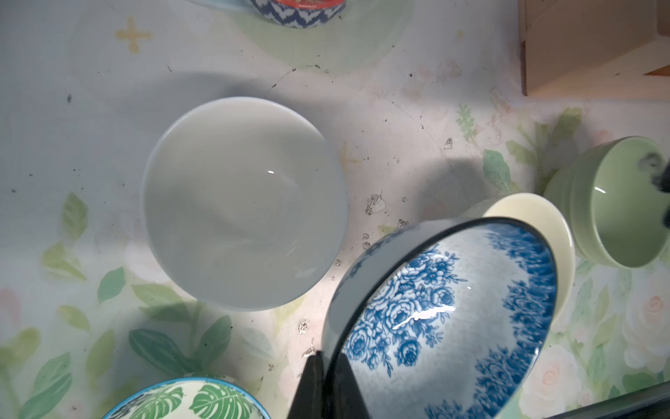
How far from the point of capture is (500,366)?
13.1cm

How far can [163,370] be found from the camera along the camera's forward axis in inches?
7.47

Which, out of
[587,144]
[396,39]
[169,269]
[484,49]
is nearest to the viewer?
[169,269]

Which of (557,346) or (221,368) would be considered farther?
(557,346)

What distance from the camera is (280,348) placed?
209 mm

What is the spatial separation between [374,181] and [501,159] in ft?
0.50

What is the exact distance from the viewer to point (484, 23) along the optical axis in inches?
9.64

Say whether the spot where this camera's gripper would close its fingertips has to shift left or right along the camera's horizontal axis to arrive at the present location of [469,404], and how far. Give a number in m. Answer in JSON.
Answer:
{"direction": "right", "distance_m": 0.079}

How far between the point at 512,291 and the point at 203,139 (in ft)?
0.65

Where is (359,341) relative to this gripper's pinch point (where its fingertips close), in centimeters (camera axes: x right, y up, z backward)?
(1.6, -0.7, -2.8)

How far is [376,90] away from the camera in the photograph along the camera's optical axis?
8.71 inches

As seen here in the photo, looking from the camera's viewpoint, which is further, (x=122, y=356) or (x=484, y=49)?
(x=484, y=49)

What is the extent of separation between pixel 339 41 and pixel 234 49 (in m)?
0.09

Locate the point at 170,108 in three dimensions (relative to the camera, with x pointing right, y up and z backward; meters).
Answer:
(-0.123, 0.085, -0.185)

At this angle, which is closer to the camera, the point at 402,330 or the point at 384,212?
the point at 402,330

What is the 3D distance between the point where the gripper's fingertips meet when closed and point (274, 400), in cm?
15.7

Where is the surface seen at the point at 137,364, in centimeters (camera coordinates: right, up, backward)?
(-15.1, -10.4, -18.6)

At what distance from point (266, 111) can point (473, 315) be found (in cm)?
16.8

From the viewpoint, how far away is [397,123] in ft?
0.75

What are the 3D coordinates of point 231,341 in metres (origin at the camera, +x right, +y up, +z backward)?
(-0.081, -0.094, -0.200)

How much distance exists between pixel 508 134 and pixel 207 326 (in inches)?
13.71

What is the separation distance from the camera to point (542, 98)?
0.850ft

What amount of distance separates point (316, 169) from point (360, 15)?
0.514 ft

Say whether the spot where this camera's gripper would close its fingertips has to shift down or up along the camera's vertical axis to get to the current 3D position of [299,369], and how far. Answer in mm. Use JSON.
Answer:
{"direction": "down", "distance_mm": 73}

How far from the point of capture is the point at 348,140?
21.7 cm

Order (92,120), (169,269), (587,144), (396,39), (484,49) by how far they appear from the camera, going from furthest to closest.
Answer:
(587,144) → (484,49) → (396,39) → (92,120) → (169,269)

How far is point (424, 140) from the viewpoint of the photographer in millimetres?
234
